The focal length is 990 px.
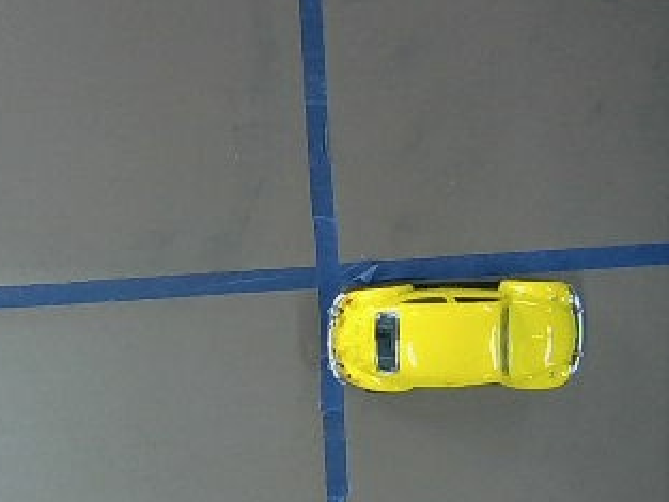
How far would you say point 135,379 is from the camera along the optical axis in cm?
44.1

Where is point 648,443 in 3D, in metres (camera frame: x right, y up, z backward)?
(0.145, -0.090, -0.465)

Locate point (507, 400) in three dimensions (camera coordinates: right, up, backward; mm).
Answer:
(79, -69, -459)

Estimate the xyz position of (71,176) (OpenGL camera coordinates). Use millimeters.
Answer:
(-117, 33, -434)

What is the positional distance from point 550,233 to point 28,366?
24.3 centimetres

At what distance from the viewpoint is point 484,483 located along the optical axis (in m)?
0.459

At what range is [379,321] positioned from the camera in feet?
1.390

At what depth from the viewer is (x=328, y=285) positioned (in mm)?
449

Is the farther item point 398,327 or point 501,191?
point 501,191

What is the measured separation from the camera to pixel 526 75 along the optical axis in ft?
1.485

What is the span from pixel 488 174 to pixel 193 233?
135 millimetres

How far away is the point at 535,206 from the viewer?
1.497 feet

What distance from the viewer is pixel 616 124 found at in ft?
1.501

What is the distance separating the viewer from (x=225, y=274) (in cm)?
44.3

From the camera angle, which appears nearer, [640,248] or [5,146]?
[5,146]

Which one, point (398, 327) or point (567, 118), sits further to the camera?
point (567, 118)

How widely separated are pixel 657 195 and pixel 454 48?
0.113 metres

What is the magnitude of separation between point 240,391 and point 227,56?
150 mm

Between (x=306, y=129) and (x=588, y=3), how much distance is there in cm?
13.5

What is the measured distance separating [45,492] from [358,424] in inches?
5.79

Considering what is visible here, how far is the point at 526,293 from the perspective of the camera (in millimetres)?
434
